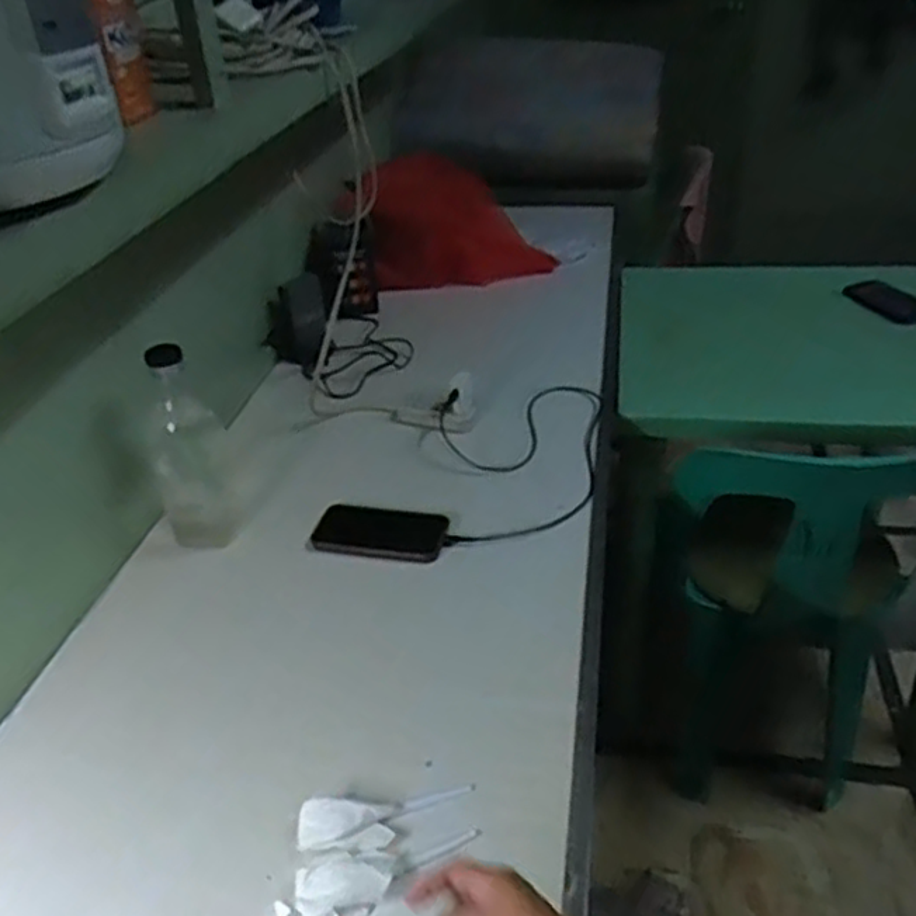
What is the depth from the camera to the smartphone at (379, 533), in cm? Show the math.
Edge pixels: (314, 526), (445, 541)
Physical size parallel to the image plane ≈ 16.1 cm
Apparent size = sqrt((445 - 314)^2 + (541 - 526)^2) = 132 px
Focal length ≈ 860 px
Distance from the camera = focal length * physical size / apparent size = 860 * 16.1 / 132 = 104.9 cm
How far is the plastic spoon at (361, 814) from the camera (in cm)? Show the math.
Edge pixels: (300, 808), (474, 788)
Physical size parallel to the image plane ≈ 14.8 cm
Apparent size = sqrt((474 - 300)^2 + (808 - 788)^2) = 175 px
Distance from the camera = focal length * physical size / apparent size = 860 * 14.8 / 175 = 72.7 cm
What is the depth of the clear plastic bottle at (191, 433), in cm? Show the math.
Edge pixels: (170, 342), (204, 548)
Physical size parallel to the image plane ≈ 24.9 cm
Apparent size = sqrt((204 - 170)^2 + (548 - 342)^2) = 209 px
Distance from the camera = focal length * physical size / apparent size = 860 * 24.9 / 209 = 102.5 cm
